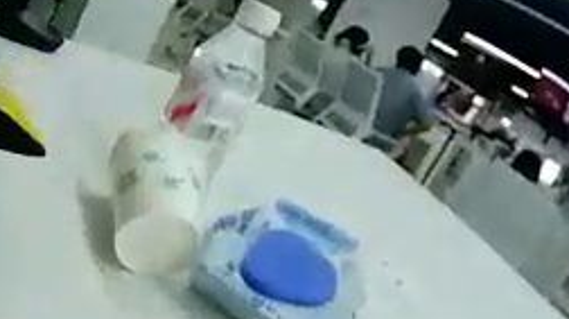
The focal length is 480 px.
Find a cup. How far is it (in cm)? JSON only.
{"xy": [159, 168], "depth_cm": 33.7}
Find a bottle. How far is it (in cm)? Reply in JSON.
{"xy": [220, 89], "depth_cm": 41.2}
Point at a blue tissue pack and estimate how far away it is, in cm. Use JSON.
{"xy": [278, 265], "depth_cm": 36.1}
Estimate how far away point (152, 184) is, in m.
0.324
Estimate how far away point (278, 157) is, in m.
0.815
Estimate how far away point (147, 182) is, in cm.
32.6
